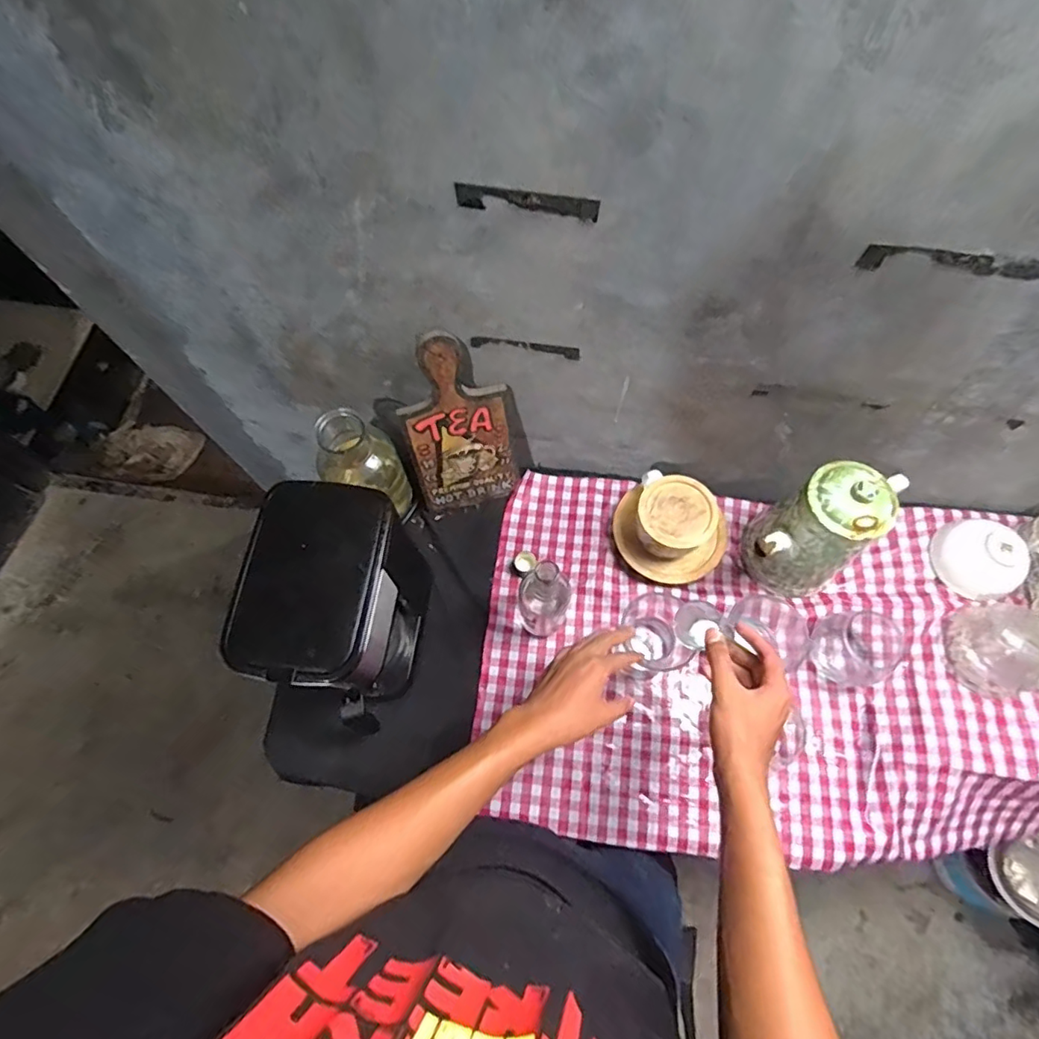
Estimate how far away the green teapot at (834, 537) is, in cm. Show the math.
Opposite edges: (764, 590), (904, 476)
Physical span: about 22.5 cm
Apparent span = sqrt((904 - 764)^2 + (590 - 476)^2) = 181 px
Focal length: about 560 px
Distance from the camera = focal length * physical span / apparent span = 560 * 22.5 / 181 = 69.6 cm
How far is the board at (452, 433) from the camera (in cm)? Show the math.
Opposite edges: (431, 331), (487, 501)
Physical span: about 23.6 cm
Apparent span = sqrt((487 - 431)^2 + (501 - 331)^2) = 179 px
Distance from the camera = focal length * physical span / apparent span = 560 * 23.6 / 179 = 73.8 cm
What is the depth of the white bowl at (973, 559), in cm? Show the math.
Opposite edges: (928, 558), (1030, 558)
Physical span: about 13.5 cm
Apparent span = 1030 - 928 = 102 px
Distance from the camera = focal length * physical span / apparent span = 560 * 13.5 / 102 = 74.1 cm
